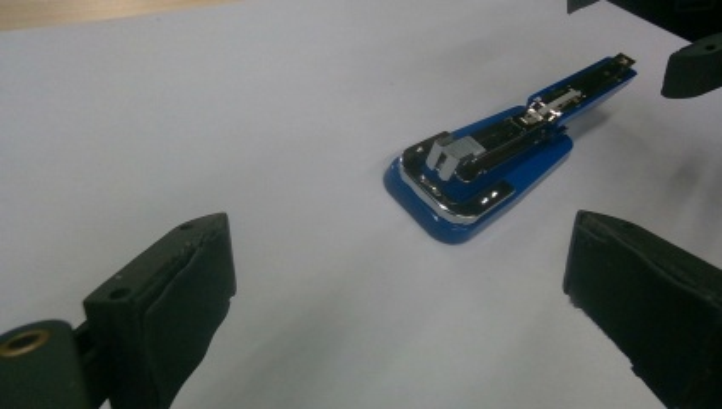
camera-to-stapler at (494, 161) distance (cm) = 19
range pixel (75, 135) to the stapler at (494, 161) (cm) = 22
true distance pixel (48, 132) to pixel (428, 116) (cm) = 21
